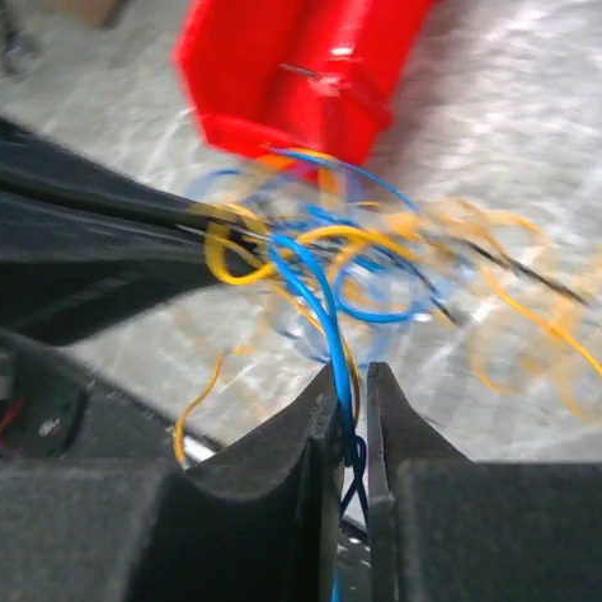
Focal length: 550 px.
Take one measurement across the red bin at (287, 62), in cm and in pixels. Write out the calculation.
Real size ≈ 13.5 cm
Opposite edges: (183, 82), (396, 82)
Size in the image = 396 - 183 = 213 px
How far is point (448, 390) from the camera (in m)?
0.33
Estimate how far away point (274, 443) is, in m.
0.09
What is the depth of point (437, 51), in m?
0.35
